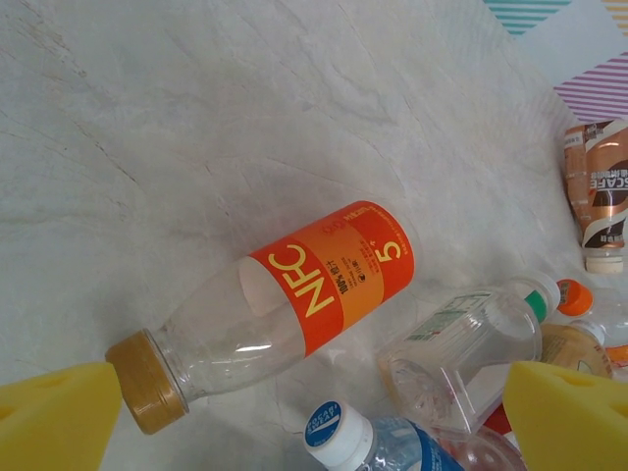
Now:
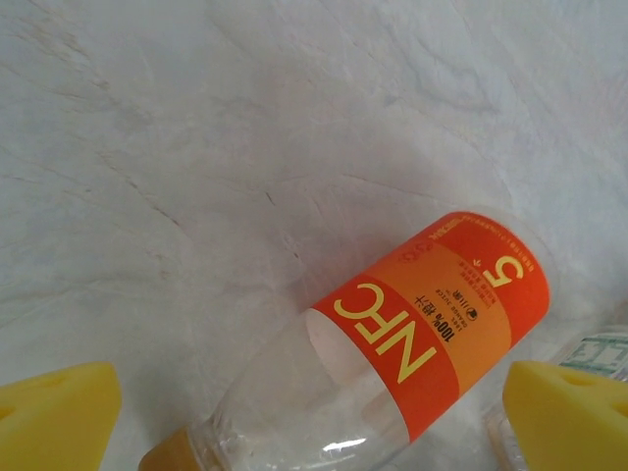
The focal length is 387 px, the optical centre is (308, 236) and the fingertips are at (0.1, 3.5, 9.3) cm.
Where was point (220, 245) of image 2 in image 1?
[167, 200]
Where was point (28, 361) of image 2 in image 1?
[12, 269]
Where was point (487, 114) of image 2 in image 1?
[386, 125]
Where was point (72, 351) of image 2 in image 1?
[46, 266]
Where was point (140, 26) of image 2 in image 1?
[112, 34]
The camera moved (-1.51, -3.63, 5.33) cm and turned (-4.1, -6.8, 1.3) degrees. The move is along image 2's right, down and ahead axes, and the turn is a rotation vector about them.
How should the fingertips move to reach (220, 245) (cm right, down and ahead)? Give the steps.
Same point in image 1: (167, 200)
Lens distortion: small
With the camera's turn undone = (167, 200) rotated by (4.1, 6.8, -1.3) degrees = (215, 176)
Disparity in y = 176 − 245 = -69 px
Pixels from centre = 176 − 236 = -60 px
Depth = (focal length × move down − pixels from centre × move ahead) ÷ disparity = (387 × (-3.63) − (-60) × 5.33) ÷ (-69) = (-1404.81 − (-319.8)) ÷ (-69) = -1085.01 ÷ (-69) = 15.7 cm
Right of the camera = (x − centre x) × depth ÷ focal length = (220 − 308) × 15.7 ÷ 387 = -3.6 cm
Down from the camera = (y − centre y) × depth ÷ focal length = (245 − 236) × 15.7 ÷ 387 = 0.4 cm
From the fingertips = (right, down, depth) − fingertips = (-3.6, 0.4, 15.7) − (0.1, 3.5, 9.3) = (-3.7, -3.1, 6.4) cm
Is that point where the fingertips would close? no
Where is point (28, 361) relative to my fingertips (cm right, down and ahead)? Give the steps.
Same point in image 1: (12, 269)
Lens distortion: small
With the camera's turn undone = (12, 269) rotated by (4.1, 6.8, -1.3) degrees = (80, 245)
Disparity in y = 245 − 361 = -116 px
Pixels from centre = 245 − 236 = 9 px
Depth = (focal length × move down − pixels from centre × move ahead) ÷ disparity = (387 × (-3.63) − 9 × 5.33) ÷ (-116) = (-1404.81 − 47.97) ÷ (-116) = -1452.78 ÷ (-116) = 12.5 cm
Right of the camera ≈ -9.2 cm
Down from the camera ≈ 4.1 cm
From the fingertips = (right, down, depth) − fingertips = (-9.2, 4.1, 12.5) − (0.1, 3.5, 9.3) = (-9.3, 0.6, 3.2) cm
Is that point where the fingertips would close? no
